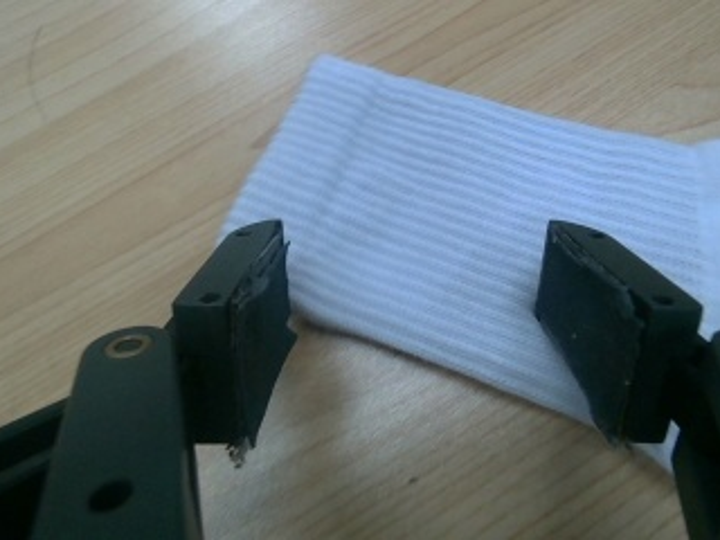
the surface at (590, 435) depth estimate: 10 cm
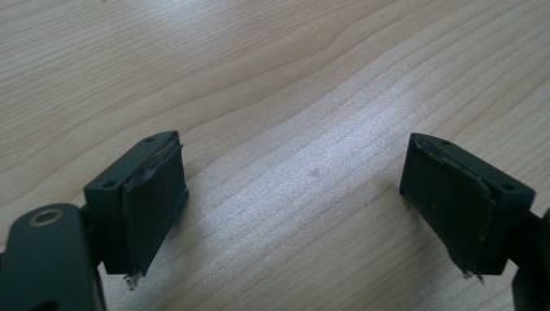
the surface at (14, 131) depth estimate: 11 cm
